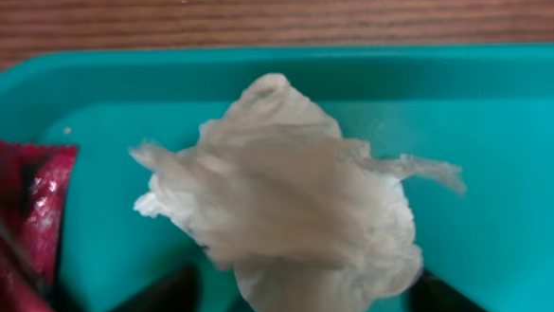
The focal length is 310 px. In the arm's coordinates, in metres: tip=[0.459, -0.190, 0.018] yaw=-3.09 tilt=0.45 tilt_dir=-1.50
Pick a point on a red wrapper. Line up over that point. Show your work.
Red wrapper: pixel (34, 233)
Spot straight below the gripper: (300, 277)
Offset right in the image ≈ -0.093 m
Offset up in the image ≈ 0.011 m
Image right, in the arm's axes = (cos(yaw), sin(yaw)) = (cos(-3.09), sin(-3.09)) = (-0.999, -0.052)
Image up, in the arm's axes = (-sin(yaw), cos(yaw)) = (0.052, -0.999)
Move = offset right * image right + offset up * image up = -0.093 * (-0.999, -0.052) + 0.011 * (0.052, -0.999) = (0.093, -0.006) m
Target = tip + move = (0.459, -0.190) + (0.093, -0.006) = (0.552, -0.196) m
Length of the move = sqrt(0.093^2 + (-0.006)^2) = 0.093 m
Lined up before the move (within 0.02 m)? 0.093 >= 0.02, so no
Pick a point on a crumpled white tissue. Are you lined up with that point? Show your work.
Crumpled white tissue: pixel (283, 211)
Spot straight below the gripper: (300, 277)
Offset right in the image ≈ -0.005 m
Offset up in the image ≈ 0.021 m
Image right, in the arm's axes = (cos(yaw), sin(yaw)) = (cos(-3.09), sin(-3.09)) = (-0.999, -0.052)
Image up, in the arm's axes = (-sin(yaw), cos(yaw)) = (0.052, -0.999)
Move = offset right * image right + offset up * image up = -0.005 * (-0.999, -0.052) + 0.021 * (0.052, -0.999) = (0.006, -0.021) m
Target = tip + move = (0.459, -0.190) + (0.006, -0.021) = (0.465, -0.211) m
Length of the move = sqrt(0.006^2 + (-0.021)^2) = 0.022 m
Lined up (within 0.02 m)? 0.022 >= 0.02, so no
